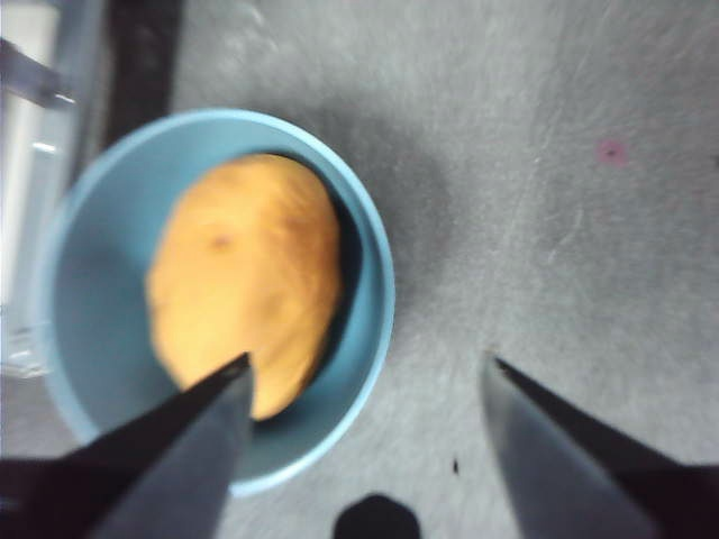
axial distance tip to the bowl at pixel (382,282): 0.03 m
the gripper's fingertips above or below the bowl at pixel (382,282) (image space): below
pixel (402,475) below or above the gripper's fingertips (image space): below
